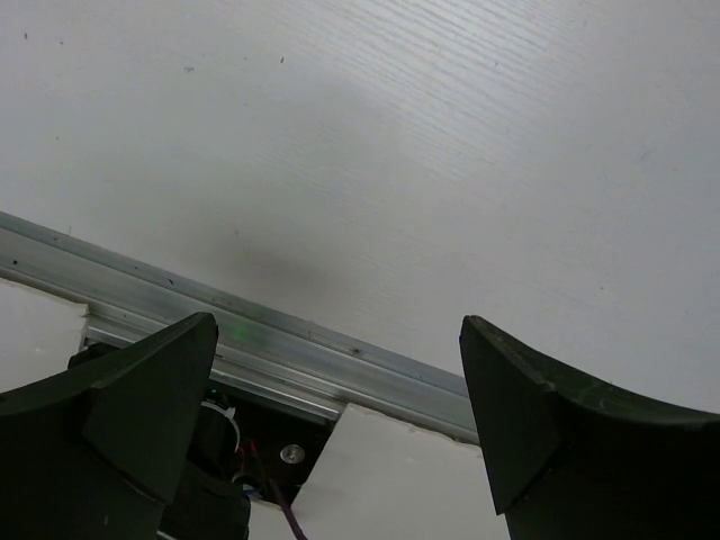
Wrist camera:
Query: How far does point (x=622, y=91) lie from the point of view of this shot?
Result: 28.2 cm
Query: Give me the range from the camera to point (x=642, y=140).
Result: 29.3 cm
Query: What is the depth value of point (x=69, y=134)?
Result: 27.8 cm
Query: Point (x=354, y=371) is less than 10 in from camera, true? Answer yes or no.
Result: No
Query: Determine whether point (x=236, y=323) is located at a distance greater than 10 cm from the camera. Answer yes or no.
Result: Yes
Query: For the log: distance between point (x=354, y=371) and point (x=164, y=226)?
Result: 17.8 cm
